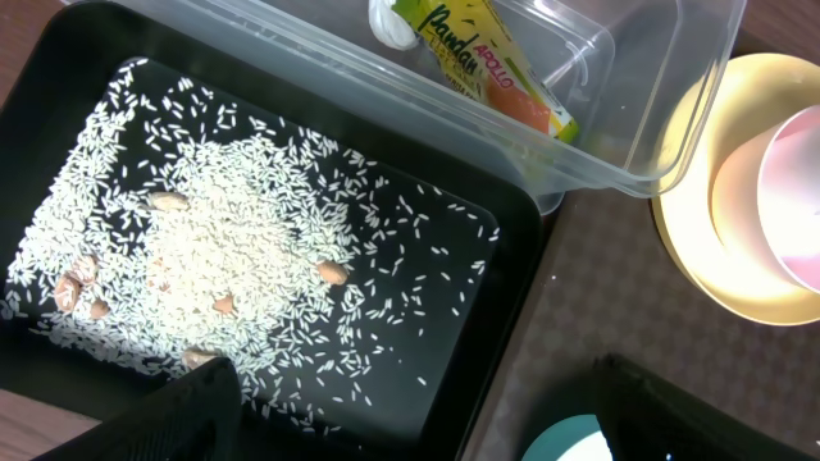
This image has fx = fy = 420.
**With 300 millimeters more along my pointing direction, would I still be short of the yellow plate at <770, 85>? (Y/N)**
N

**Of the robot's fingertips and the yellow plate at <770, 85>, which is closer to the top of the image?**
The yellow plate at <770, 85> is closer to the top edge than the robot's fingertips.

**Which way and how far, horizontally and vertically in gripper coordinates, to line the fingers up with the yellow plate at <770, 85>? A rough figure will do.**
Move the gripper 25 centimeters right and 4 centimeters up.

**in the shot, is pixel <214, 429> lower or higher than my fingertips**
In the shot, pixel <214, 429> appears lower than the fingertips.

